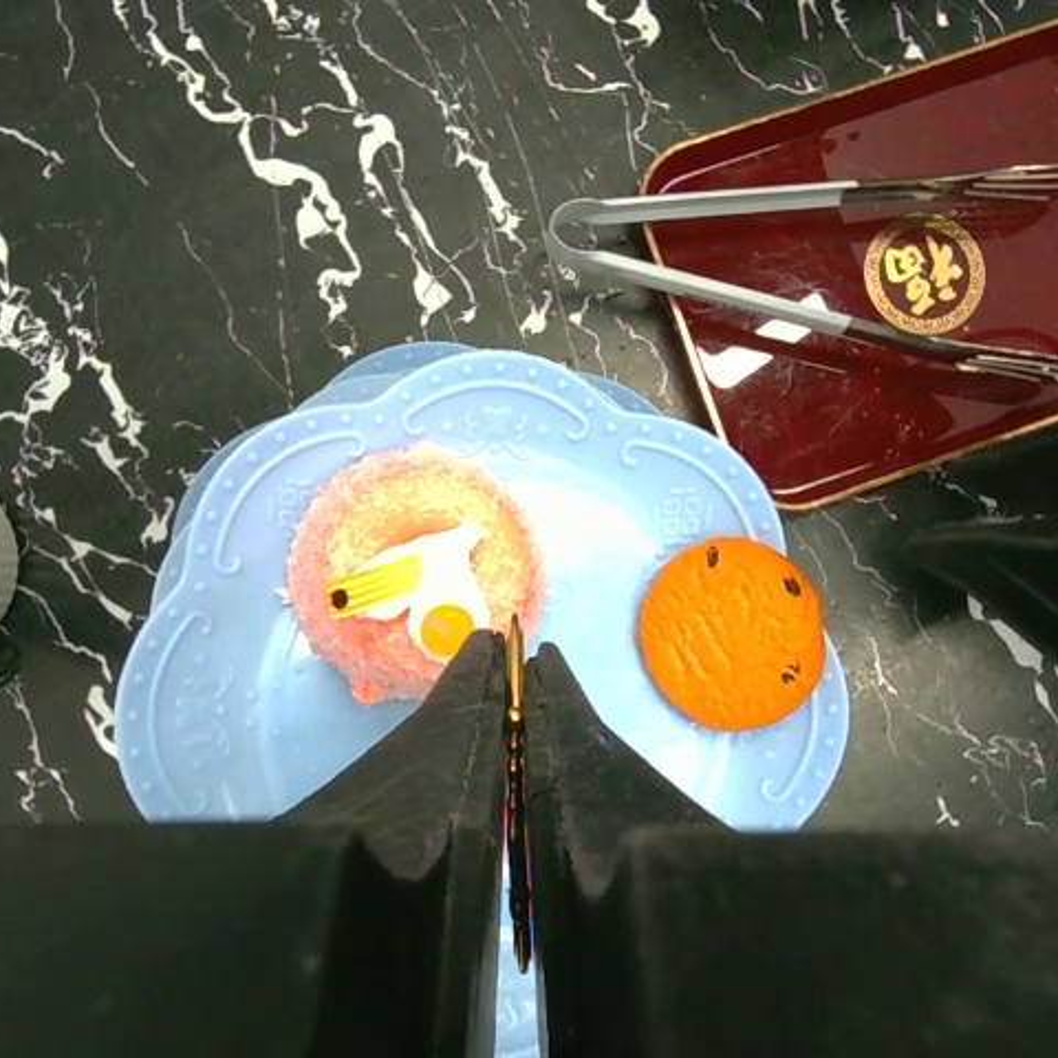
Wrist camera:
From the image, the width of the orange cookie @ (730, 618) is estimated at four centimetres.
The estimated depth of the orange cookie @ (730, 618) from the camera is twenty-one centimetres.
